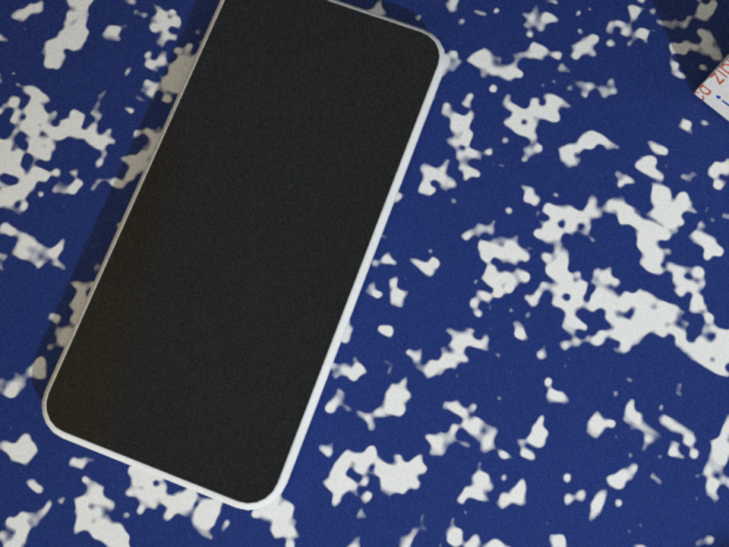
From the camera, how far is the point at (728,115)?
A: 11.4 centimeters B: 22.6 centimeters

B

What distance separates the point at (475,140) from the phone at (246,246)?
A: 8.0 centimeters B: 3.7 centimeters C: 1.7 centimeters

A

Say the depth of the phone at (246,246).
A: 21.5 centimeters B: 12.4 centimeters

A

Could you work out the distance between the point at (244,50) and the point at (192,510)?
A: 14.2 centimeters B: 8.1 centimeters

A

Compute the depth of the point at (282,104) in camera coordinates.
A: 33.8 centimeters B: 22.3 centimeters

B

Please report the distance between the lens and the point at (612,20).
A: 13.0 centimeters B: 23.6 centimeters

B

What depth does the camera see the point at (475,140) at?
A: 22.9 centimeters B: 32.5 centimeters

A

